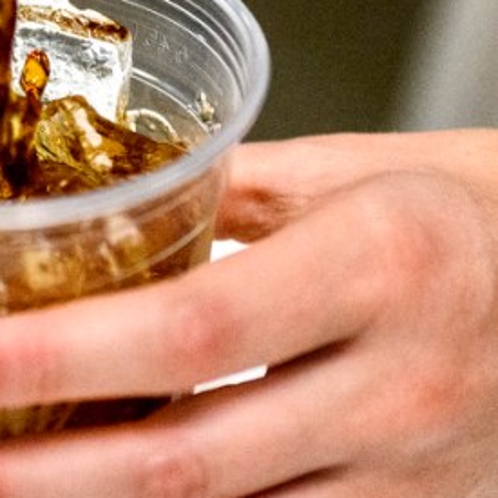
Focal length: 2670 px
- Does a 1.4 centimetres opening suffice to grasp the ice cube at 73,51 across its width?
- No
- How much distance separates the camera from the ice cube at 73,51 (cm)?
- 61.6 centimetres
